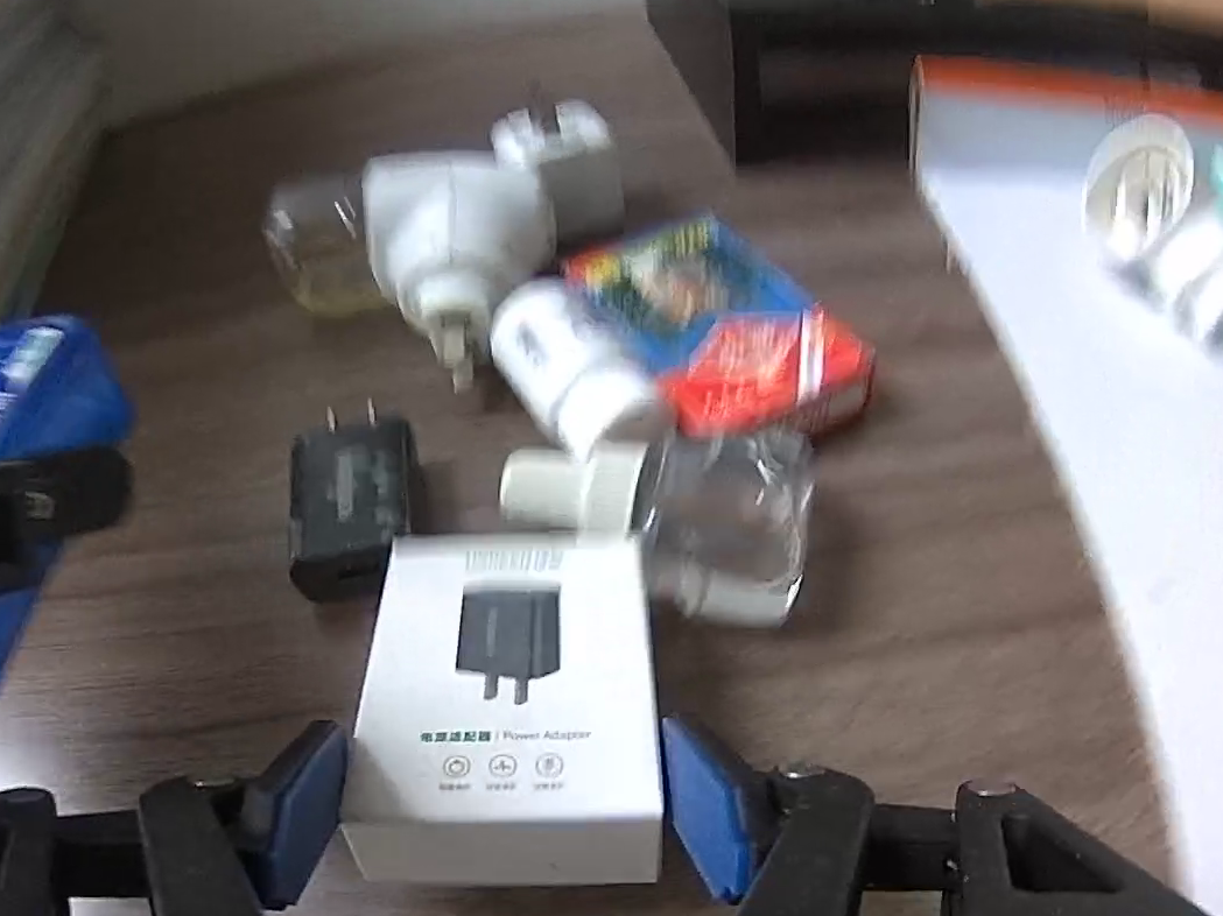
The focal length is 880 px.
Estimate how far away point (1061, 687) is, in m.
0.178
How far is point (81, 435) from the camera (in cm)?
17.1
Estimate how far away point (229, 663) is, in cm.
22.4
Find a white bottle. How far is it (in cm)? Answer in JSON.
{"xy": [569, 366], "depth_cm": 22.7}
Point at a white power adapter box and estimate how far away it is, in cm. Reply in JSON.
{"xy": [511, 714], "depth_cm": 13.5}
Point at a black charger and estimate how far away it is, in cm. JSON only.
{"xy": [352, 512], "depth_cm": 22.1}
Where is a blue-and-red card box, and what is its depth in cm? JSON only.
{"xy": [715, 319], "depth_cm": 24.5}
